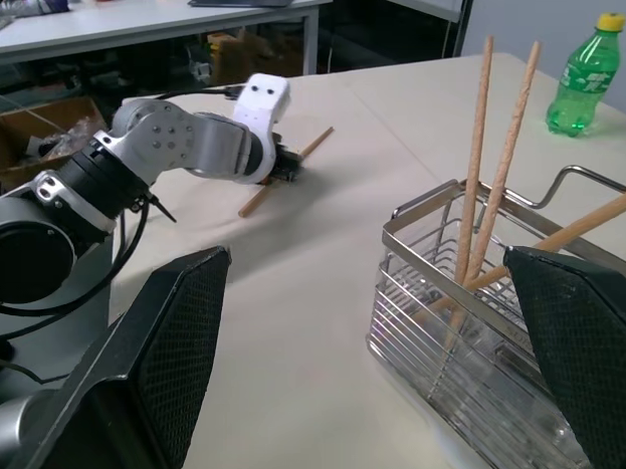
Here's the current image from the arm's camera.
Tell me the distance from the camera to the spot at pixel <270, 307>. In cm, please.

36.4 cm.

depth check: the spot at pixel <450, 283> vs the spot at pixel <89, 372>, which is farther

The spot at pixel <450, 283>.

How far off is the spot at pixel <137, 184> from the spot at pixel <354, 368> (cm)?

22.8 cm.

